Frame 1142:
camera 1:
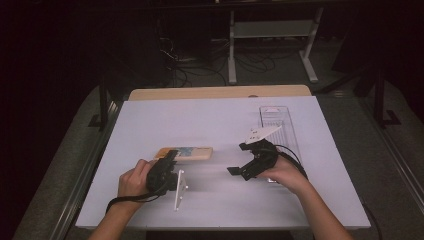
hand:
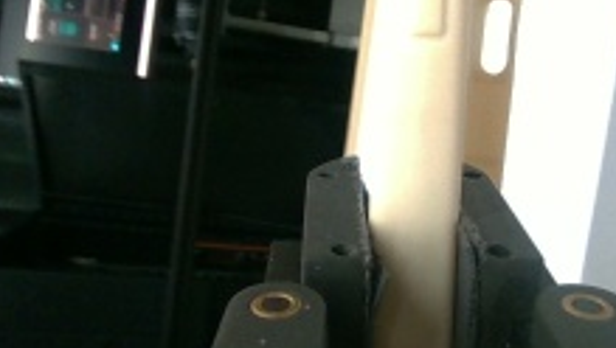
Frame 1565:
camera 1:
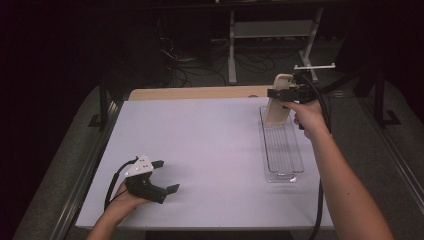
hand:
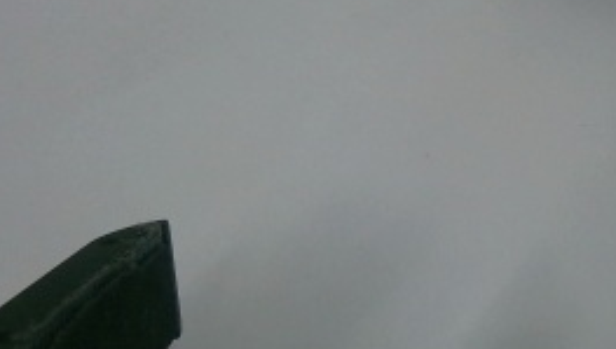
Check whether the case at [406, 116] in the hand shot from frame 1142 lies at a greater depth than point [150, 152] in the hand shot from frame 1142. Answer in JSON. {"value": false}
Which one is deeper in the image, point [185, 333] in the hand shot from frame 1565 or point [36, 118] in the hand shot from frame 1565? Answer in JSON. {"value": "point [36, 118] in the hand shot from frame 1565"}
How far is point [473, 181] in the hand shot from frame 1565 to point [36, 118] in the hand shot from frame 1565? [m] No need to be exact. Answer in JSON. {"value_m": 0.2}
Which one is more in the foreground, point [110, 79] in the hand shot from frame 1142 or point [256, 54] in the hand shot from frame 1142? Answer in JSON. {"value": "point [110, 79] in the hand shot from frame 1142"}
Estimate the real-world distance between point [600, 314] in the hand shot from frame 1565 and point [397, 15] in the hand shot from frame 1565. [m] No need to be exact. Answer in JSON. {"value_m": 0.2}
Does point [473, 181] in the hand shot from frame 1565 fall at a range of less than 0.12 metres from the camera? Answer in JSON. {"value": false}
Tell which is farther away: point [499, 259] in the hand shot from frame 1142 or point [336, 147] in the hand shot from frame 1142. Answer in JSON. {"value": "point [336, 147] in the hand shot from frame 1142"}
